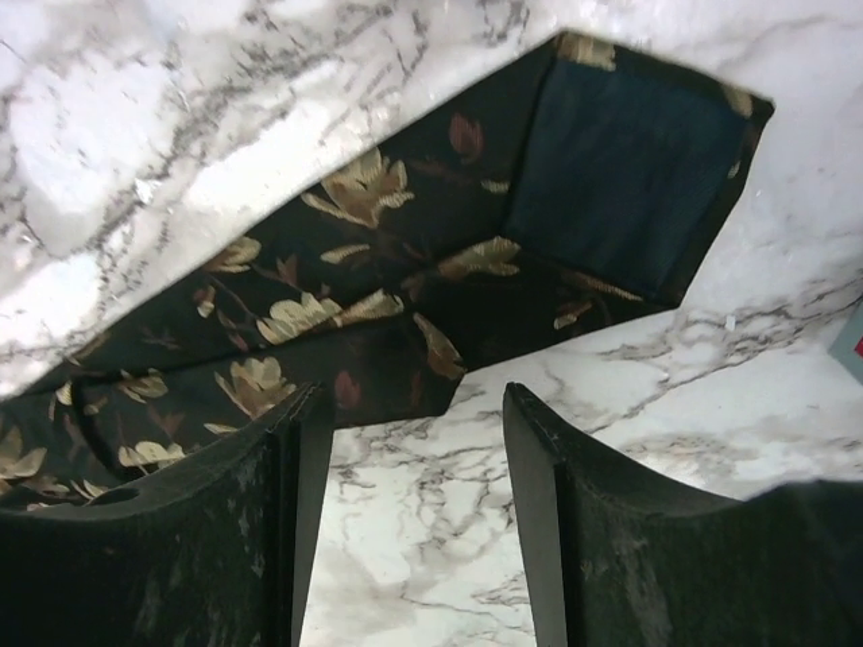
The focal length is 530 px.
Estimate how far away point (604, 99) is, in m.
0.14
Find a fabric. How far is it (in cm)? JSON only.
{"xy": [553, 208], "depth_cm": 14.8}
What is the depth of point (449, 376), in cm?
17.9
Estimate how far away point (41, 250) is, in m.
0.19
